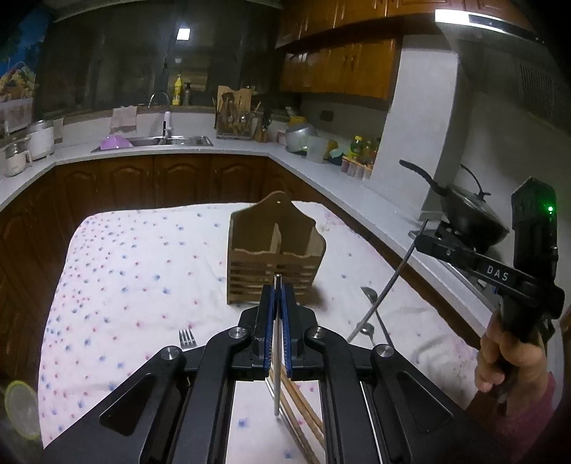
Tell me the distance between the camera and the spot at pixel [166, 326]. In m, please. Just the number. 0.289
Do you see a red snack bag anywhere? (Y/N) N
Which sits closer to the camera, the spot at pixel [286, 140] or the worktop at [143, 271], in this frame? (Use "can't see it" if it's out of view.) worktop at [143, 271]
Is the distance from the camera to the spot at pixel [293, 344] greater than the distance to the metal fork? (Y/N)
(Use "can't see it" if it's out of view.) N
Which sits in front relative to the camera, the spot at pixel [140, 163] or the spot at pixel [354, 392]? spot at pixel [354, 392]
